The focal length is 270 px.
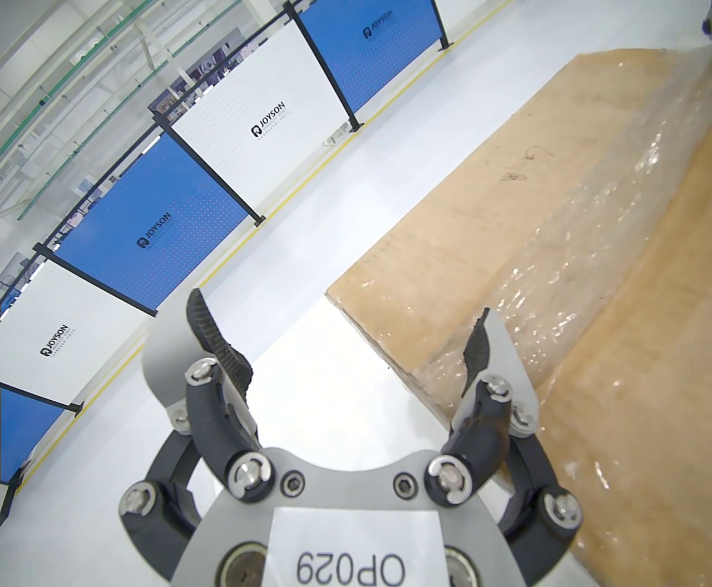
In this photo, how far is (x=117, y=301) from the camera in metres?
2.42

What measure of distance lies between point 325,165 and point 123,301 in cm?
238.0

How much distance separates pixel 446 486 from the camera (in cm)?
8.7

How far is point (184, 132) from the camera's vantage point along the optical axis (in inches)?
83.60

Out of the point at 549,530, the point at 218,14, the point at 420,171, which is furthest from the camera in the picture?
the point at 218,14

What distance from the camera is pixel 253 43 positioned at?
2056 mm

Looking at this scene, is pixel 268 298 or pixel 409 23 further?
pixel 409 23

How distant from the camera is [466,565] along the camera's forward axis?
7.7 cm

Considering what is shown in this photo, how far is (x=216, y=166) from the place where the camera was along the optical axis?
234.8 cm

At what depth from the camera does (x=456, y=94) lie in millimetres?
2123

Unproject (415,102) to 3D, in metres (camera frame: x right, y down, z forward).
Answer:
(0.670, -1.892, 2.476)

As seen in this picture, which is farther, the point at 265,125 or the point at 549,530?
the point at 265,125

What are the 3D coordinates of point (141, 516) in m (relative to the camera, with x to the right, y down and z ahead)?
(-0.083, 0.088, 0.100)

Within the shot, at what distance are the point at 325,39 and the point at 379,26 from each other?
1.975ft

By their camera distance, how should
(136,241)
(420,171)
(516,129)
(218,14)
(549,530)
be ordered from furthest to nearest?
(218,14) > (136,241) > (420,171) > (516,129) > (549,530)

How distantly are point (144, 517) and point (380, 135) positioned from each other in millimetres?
2876

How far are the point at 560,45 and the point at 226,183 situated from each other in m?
2.93

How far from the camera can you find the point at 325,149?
2.76m

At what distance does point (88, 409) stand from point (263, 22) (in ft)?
12.70

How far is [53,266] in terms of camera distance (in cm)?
205.7

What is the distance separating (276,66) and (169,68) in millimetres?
5989

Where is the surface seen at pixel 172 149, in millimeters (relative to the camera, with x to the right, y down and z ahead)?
(-1440, -1256, 2133)

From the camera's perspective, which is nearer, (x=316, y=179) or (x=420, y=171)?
(x=420, y=171)
